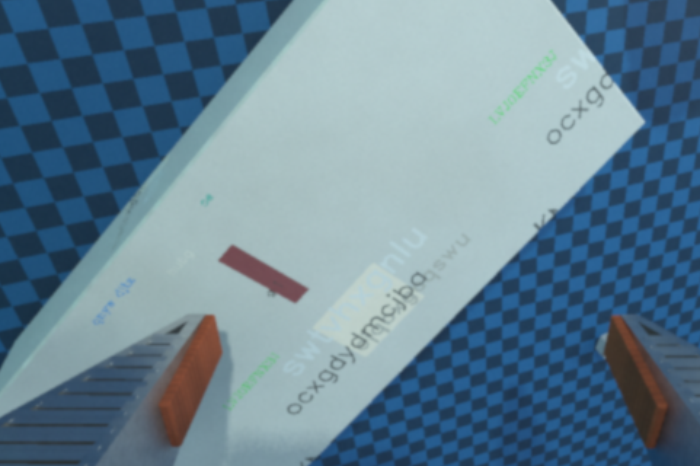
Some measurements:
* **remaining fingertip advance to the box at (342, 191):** 0.9in
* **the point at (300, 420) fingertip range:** 2.5in
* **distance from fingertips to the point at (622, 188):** 5.0in
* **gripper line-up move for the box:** 0.7in to the left, then 1.2in up
